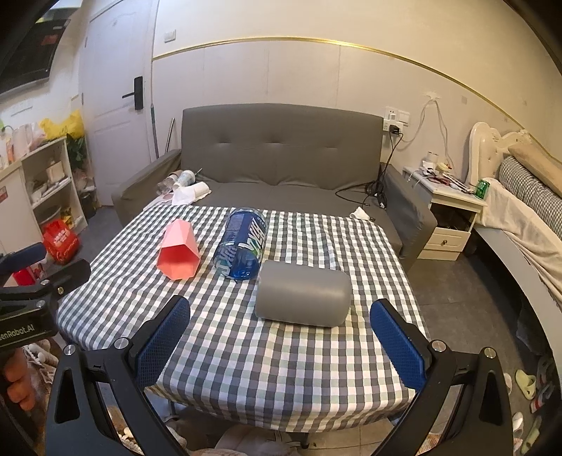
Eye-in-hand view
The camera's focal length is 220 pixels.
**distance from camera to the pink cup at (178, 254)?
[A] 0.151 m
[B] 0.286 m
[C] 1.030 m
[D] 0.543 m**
B

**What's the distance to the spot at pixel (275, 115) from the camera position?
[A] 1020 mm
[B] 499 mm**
A

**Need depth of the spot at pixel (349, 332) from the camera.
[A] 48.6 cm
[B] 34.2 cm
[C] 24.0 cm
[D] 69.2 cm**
C

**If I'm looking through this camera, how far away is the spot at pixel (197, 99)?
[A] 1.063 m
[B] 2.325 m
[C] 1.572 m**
A

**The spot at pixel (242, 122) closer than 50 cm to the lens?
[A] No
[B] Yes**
A

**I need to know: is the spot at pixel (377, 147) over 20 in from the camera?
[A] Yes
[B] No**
A

